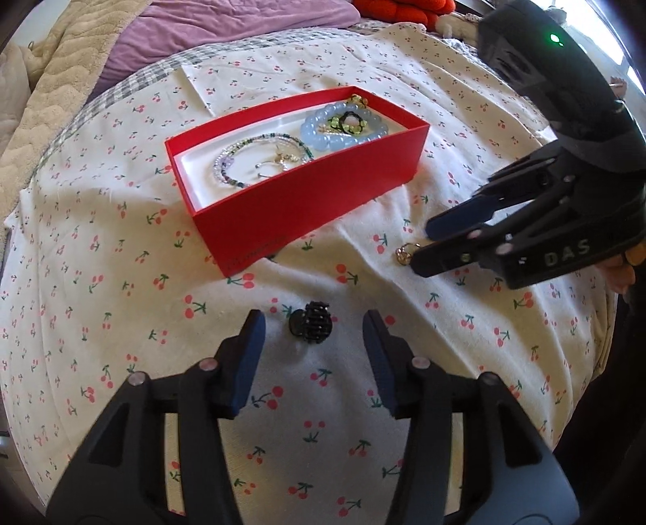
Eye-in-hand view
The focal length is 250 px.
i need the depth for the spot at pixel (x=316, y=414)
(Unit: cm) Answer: That's 11.2 centimeters.
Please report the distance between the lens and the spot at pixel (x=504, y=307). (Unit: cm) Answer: The spot at pixel (x=504, y=307) sits about 13.8 centimeters away.
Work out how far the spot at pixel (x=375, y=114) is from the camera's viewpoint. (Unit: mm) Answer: It's 186 millimeters away.
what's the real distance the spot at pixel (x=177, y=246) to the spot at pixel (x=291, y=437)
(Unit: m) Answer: 0.142 meters or so.
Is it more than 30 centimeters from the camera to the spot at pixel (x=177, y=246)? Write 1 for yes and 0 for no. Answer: 0
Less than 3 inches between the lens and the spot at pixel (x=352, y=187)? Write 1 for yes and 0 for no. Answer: 0
